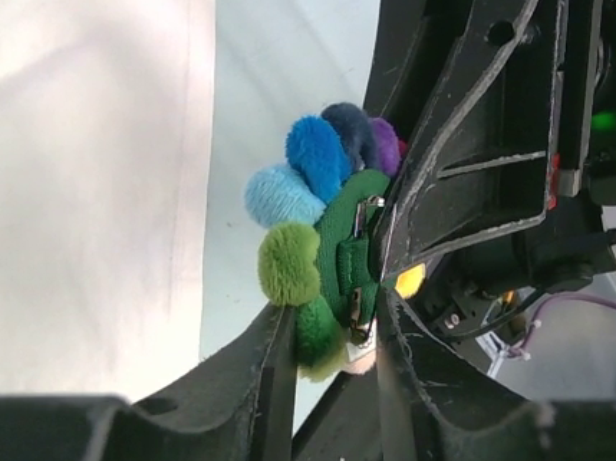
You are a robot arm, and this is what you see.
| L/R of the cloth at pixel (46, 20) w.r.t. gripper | Left |
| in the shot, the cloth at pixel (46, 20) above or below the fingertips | Above |
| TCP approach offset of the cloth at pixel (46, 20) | 0.24 metres |
